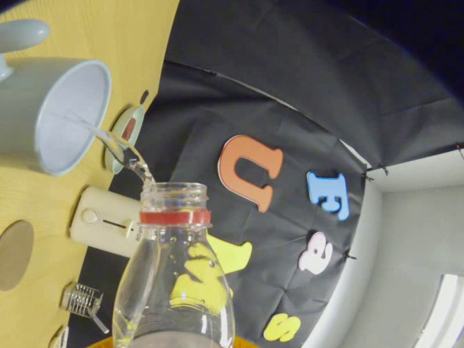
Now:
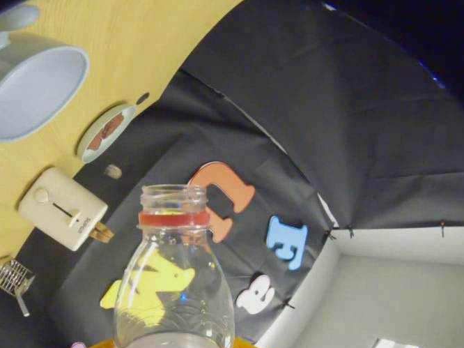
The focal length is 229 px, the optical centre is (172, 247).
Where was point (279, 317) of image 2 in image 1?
[344, 271]
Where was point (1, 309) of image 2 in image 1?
[78, 333]
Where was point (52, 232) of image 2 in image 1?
[109, 247]
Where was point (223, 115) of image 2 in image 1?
[224, 90]
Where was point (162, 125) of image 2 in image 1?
[173, 116]
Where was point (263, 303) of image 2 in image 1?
[324, 261]
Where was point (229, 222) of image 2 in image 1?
[269, 189]
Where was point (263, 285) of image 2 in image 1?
[319, 242]
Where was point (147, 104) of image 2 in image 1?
[149, 101]
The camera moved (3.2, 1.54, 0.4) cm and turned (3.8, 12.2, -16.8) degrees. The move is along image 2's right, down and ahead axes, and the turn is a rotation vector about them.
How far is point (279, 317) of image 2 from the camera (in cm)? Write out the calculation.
Same point in image 1: (344, 271)
Lens distortion: too large to triangulate
Depth by eye ≈ 140.1 cm
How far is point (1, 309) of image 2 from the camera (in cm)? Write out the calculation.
Same point in image 1: (78, 333)
Lens distortion: too large to triangulate
Depth by eye ≈ 69.7 cm
